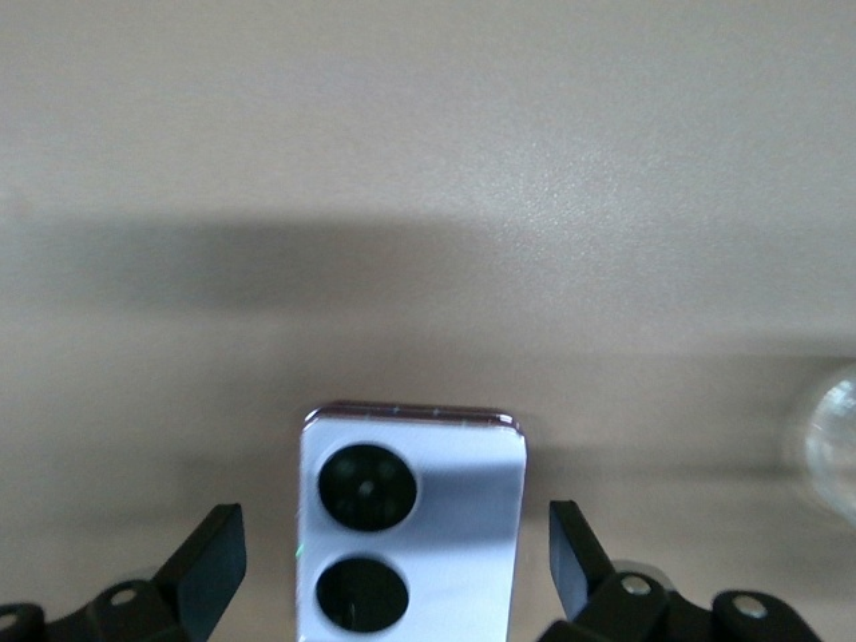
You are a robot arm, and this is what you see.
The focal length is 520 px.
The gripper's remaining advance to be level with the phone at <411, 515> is 0.009 m.
